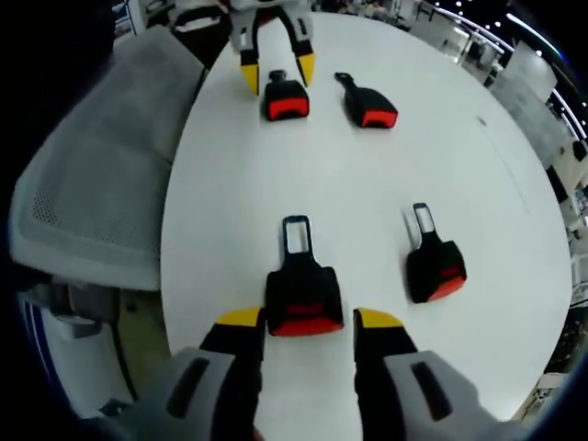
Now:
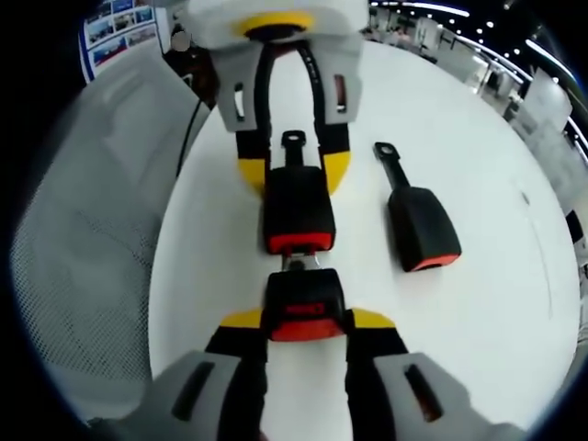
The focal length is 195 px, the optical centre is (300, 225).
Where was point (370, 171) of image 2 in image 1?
[332, 87]
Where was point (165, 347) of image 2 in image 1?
[181, 197]
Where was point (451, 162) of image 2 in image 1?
[400, 86]
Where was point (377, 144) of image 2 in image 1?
[336, 74]
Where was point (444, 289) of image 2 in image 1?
[395, 144]
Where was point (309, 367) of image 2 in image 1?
[298, 179]
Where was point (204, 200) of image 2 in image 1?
[217, 108]
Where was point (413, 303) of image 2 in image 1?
[371, 146]
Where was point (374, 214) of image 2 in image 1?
[335, 103]
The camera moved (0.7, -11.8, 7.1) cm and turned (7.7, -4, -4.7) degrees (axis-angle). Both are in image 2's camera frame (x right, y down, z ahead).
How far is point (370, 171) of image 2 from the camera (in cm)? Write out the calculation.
Same point in image 1: (332, 87)
Lens distortion: too large to triangulate
Depth by eye: about 19.3 cm
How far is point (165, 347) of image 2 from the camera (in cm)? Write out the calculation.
Same point in image 1: (181, 197)
Lens distortion: too large to triangulate
Depth by eye: about 11.0 cm
